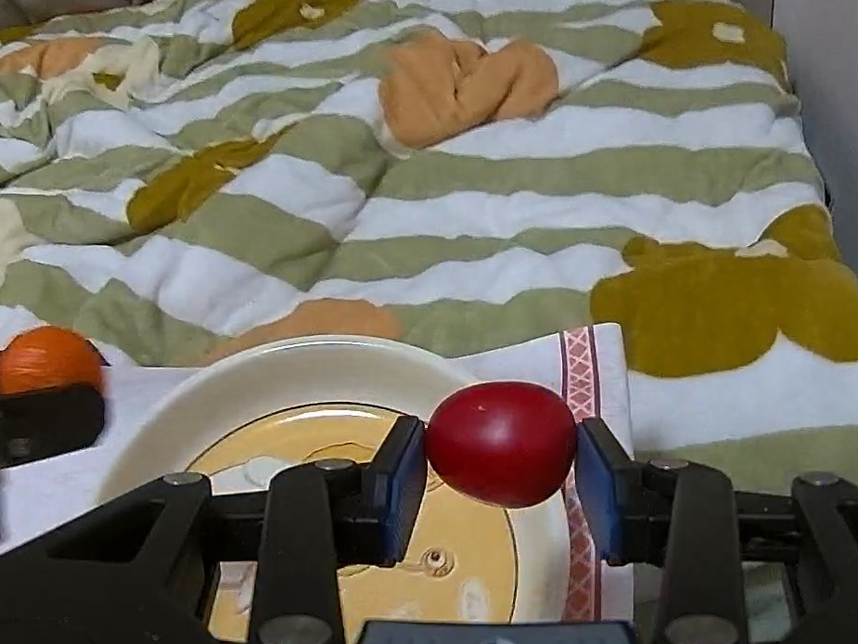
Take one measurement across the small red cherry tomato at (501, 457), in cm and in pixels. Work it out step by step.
Real size ≈ 2.5 cm
Endpoints: (501, 381), (501, 506)
Size in pixels = 506 - 381 = 125 px
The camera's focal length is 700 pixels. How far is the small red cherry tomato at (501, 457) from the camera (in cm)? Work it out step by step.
Depth = focal length · real size / size in pixels = 700 · 2.5 / 125 = 14.0 cm
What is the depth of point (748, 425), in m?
0.40
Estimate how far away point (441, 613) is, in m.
0.24
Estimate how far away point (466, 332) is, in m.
0.52
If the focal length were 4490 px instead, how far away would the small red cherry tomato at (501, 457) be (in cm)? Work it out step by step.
Depth = focal length · real size / size in pixels = 4490 · 2.5 / 125 = 89.8 cm
